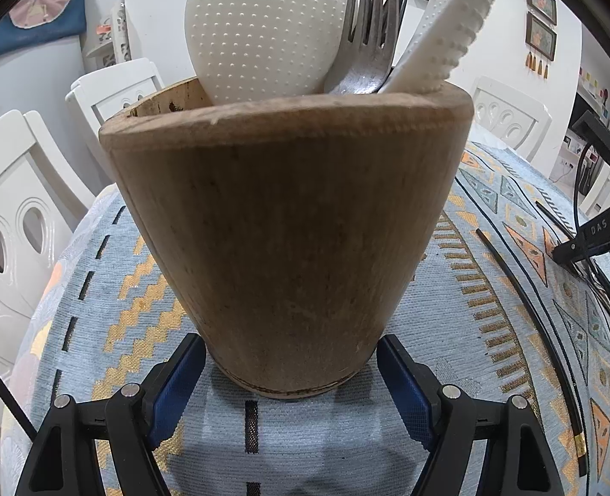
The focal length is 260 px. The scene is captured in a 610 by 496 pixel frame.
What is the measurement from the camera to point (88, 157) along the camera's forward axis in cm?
31.3

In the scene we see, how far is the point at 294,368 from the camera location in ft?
0.273

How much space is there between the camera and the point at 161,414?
6.3cm

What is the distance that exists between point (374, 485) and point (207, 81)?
171 mm

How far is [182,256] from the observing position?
49mm

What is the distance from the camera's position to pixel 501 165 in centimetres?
36.2

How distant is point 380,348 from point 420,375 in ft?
0.106

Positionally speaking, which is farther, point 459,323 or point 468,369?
point 459,323

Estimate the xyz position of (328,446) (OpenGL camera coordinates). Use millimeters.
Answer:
(12, -88, -93)

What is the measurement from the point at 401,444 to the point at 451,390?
0.162 feet

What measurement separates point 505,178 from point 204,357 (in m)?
0.414

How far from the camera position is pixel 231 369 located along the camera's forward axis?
100 mm

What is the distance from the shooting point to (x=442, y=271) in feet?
0.558

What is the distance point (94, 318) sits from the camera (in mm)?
131

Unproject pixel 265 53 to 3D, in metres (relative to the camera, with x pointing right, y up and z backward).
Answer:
(-0.010, 0.057, -0.061)

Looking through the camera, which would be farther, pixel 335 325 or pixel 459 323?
pixel 459 323

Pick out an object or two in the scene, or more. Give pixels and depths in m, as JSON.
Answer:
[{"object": "wooden cup", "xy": [286, 238], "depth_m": 0.043}, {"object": "cloth", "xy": [77, 289], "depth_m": 0.142}]

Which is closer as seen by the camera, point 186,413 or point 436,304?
point 186,413
